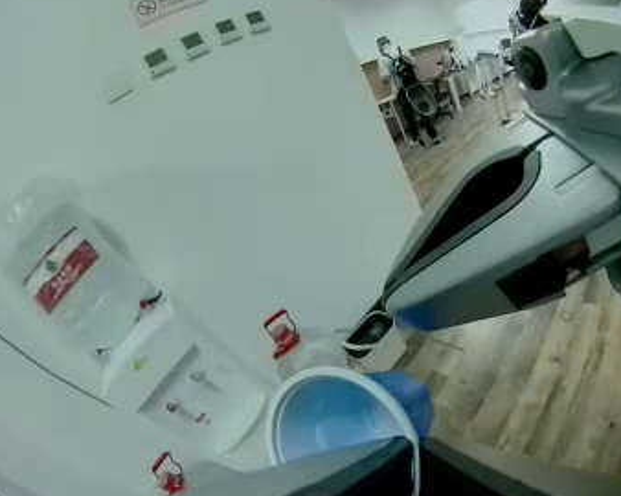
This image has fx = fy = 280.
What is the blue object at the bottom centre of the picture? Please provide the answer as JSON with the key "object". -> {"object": "bucket"}
So how far away from us is the point at <346, 414> in this picture? Answer in mm. Reply in plain English. -> Measured from the camera, the point at <346, 414> is 123 millimeters away.
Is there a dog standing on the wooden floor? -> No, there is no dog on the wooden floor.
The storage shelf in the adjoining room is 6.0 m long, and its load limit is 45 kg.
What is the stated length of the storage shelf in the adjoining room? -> 6.0 m
Tell me which of pixel <289, 247> and pixel <315, 403> sits nearer to the lens. Reply in plain English. -> The nearer to the camera, of pixel <289, 247> and pixel <315, 403>, is pixel <315, 403>.
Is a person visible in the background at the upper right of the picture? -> Yes, a person is visible in the background at the upper right.
